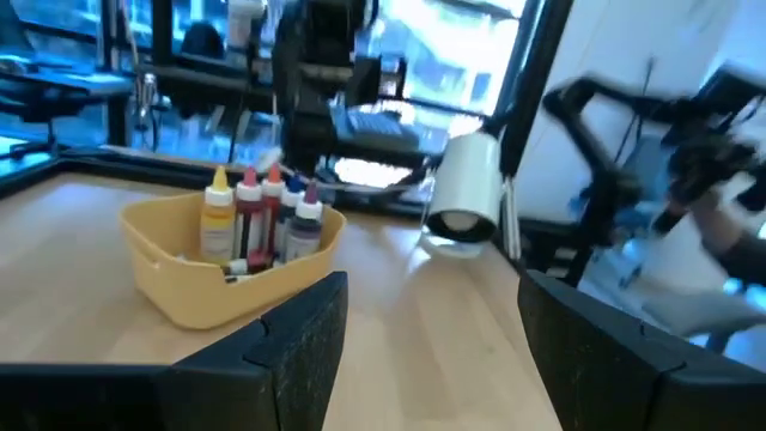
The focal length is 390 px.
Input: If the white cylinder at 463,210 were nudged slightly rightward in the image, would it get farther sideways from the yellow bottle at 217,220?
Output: yes
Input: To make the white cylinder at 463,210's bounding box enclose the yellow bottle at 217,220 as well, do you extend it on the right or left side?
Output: left
